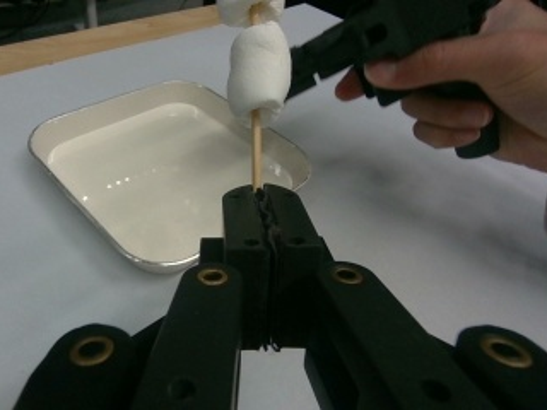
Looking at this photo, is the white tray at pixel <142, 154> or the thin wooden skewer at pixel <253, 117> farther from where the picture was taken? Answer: the white tray
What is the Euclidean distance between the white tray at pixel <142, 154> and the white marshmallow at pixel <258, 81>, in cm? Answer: 14.8 centimetres
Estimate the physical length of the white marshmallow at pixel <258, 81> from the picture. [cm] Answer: 3.4 centimetres
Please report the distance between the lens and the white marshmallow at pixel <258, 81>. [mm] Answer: 142 millimetres
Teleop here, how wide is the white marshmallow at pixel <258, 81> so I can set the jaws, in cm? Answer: 2.4 centimetres
